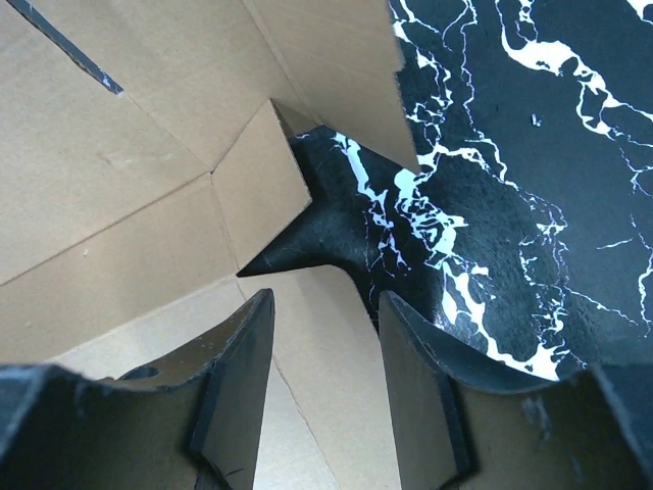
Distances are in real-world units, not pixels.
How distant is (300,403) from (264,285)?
64mm

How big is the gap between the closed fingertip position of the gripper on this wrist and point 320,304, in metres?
0.055

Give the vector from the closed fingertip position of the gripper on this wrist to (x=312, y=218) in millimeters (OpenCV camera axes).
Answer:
(-7, -35, 57)

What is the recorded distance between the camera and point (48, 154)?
0.165 metres

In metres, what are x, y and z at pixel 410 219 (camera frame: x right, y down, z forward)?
(0.040, -0.015, 0.198)

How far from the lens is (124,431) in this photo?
0.158 feet

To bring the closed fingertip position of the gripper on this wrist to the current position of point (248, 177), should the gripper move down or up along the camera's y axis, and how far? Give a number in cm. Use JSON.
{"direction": "up", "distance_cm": 5.3}

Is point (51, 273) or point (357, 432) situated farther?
point (51, 273)

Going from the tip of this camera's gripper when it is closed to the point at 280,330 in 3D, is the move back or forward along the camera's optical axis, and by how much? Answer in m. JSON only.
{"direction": "forward", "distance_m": 0.056}

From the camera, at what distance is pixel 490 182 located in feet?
0.629

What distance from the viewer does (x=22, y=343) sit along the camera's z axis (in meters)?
0.228

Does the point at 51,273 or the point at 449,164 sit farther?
the point at 51,273

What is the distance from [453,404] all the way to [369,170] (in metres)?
0.152

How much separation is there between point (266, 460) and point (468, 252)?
0.495 feet

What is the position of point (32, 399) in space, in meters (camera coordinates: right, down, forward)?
(-0.026, 0.013, 0.034)

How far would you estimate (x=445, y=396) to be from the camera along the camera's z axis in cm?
6.7

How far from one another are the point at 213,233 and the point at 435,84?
134 mm

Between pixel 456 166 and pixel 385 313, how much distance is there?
0.094m

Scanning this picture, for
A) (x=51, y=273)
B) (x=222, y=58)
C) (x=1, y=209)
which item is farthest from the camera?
(x=51, y=273)

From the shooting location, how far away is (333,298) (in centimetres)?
20.3

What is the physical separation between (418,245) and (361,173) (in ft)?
0.151

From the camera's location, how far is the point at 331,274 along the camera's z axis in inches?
8.00

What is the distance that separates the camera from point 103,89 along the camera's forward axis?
0.148 m

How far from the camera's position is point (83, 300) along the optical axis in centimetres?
22.1

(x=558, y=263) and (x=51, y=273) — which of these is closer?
(x=558, y=263)

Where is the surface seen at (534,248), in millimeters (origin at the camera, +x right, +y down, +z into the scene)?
(97, 0, 189)

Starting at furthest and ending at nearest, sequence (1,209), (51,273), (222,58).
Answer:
(51,273) > (1,209) > (222,58)
